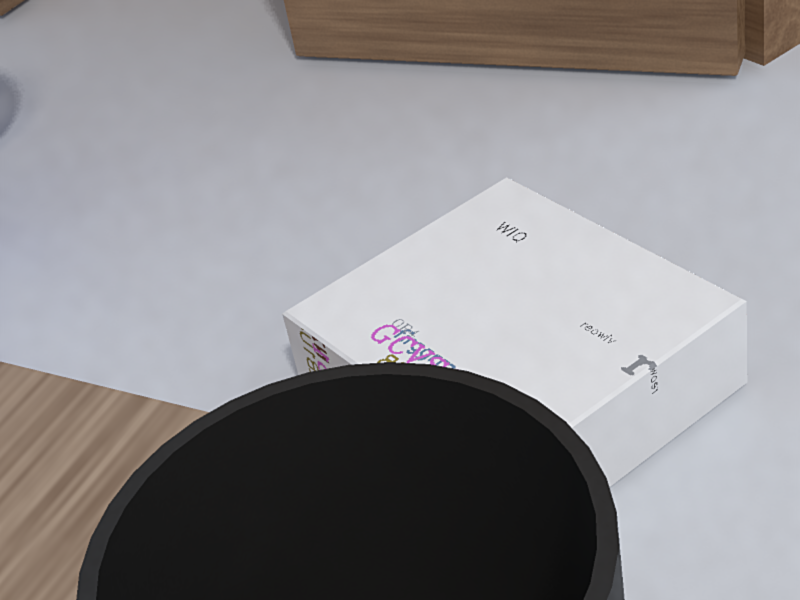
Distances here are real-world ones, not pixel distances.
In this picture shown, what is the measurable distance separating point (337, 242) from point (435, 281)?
0.075 metres

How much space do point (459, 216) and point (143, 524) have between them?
0.172m

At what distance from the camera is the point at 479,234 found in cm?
37.0

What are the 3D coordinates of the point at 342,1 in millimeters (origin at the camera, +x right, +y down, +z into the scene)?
(-20, -104, 495)

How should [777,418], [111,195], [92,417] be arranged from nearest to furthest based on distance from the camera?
[777,418] < [92,417] < [111,195]

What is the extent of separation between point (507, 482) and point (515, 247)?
13.2cm

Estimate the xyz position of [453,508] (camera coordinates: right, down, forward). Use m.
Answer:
(0.009, 0.037, 0.252)

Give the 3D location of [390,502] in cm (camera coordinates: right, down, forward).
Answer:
(-0.2, 3.6, 25.5)

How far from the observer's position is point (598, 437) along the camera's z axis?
0.318 metres

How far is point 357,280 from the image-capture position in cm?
36.3

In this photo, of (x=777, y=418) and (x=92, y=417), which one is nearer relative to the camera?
(x=777, y=418)

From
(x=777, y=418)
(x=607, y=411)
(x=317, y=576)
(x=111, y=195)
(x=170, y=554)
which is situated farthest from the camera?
(x=111, y=195)

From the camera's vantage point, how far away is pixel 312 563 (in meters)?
0.260

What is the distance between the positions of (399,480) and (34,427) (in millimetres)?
162

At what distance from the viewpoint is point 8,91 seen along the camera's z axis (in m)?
0.537

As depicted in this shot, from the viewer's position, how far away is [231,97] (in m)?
0.506

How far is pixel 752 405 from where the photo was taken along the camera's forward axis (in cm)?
34.5

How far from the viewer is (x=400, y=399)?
238 millimetres

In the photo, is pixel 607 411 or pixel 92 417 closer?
pixel 607 411

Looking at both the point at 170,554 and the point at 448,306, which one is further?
the point at 448,306

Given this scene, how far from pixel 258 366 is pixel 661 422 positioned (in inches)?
4.47

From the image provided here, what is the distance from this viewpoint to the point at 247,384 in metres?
0.381

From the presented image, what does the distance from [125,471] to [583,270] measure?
0.126 m
